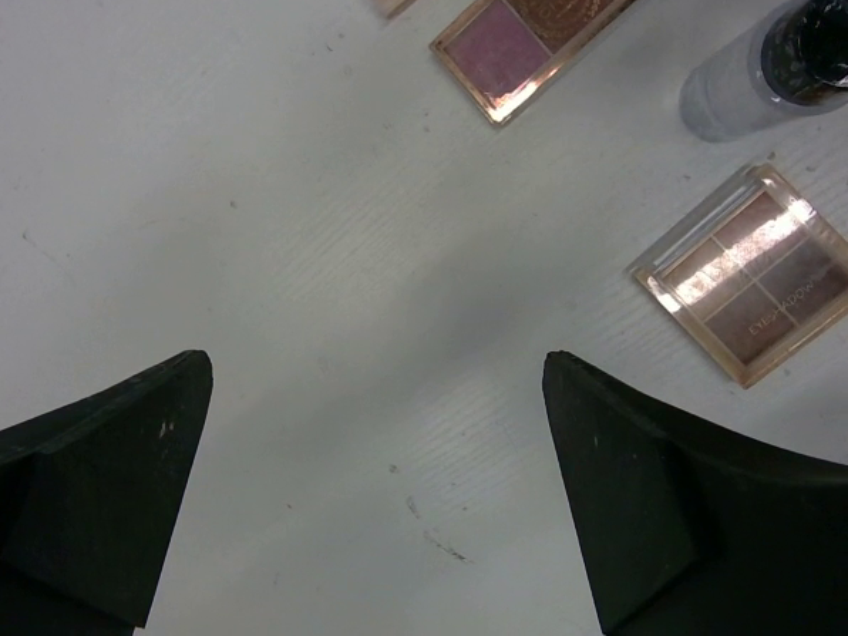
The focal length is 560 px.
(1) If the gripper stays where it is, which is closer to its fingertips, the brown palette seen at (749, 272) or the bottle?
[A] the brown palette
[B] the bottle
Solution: B
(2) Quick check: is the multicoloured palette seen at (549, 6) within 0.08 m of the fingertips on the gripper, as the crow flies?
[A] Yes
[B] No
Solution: B
